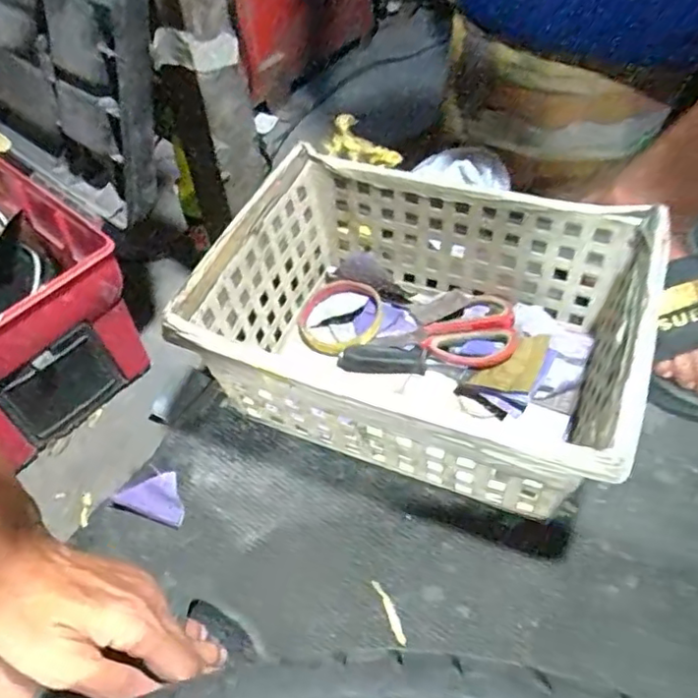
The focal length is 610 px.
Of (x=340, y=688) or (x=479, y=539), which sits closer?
(x=340, y=688)

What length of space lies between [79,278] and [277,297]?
17.4 cm

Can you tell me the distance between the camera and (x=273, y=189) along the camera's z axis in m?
0.525

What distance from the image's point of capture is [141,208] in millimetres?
502

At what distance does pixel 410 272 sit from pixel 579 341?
17.9cm

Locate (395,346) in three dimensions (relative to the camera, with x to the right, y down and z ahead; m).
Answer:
(0.045, -0.002, 0.580)

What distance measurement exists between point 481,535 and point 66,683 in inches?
11.86

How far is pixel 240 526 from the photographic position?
500 millimetres

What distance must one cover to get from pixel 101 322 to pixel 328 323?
21.4 cm

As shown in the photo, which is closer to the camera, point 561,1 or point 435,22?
point 561,1

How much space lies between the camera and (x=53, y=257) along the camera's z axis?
0.655 m

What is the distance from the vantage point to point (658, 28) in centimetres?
52.9

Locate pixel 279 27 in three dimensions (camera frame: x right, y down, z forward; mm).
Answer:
(-115, -533, 1005)

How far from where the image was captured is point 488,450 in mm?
404

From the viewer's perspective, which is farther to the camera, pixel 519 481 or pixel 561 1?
pixel 561 1

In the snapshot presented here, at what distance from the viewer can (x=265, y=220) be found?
1.747ft

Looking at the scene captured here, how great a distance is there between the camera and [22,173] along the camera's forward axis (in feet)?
1.916

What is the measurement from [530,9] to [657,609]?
518 mm

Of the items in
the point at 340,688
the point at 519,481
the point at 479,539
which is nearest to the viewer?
the point at 340,688

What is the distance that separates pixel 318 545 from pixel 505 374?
0.709 ft

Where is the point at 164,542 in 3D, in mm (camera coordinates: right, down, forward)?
(-153, 160, 502)

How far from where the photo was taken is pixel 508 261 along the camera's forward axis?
0.563 meters

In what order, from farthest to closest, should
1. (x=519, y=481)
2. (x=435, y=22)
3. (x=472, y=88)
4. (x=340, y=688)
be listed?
(x=435, y=22)
(x=472, y=88)
(x=519, y=481)
(x=340, y=688)
